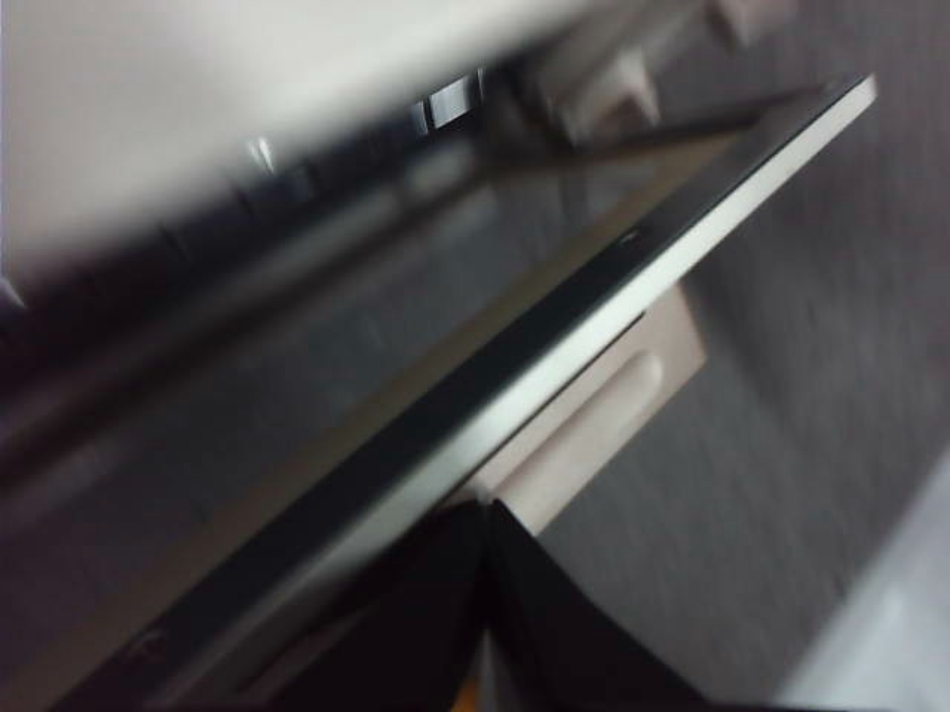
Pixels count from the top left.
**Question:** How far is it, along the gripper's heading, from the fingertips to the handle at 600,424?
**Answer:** Approx. 32 mm

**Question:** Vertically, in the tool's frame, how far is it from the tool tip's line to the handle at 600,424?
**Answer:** Up 3 mm

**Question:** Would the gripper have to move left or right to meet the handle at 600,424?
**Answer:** Right

